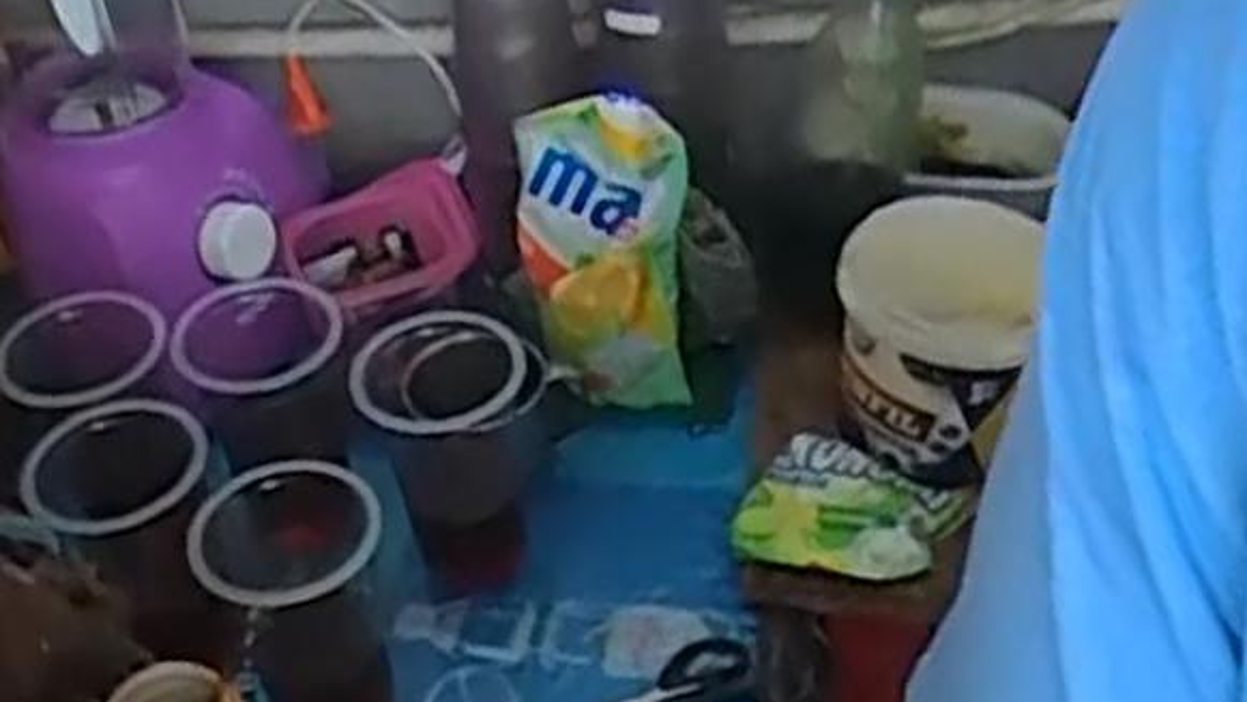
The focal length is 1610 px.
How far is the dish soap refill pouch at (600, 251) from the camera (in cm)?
96.0
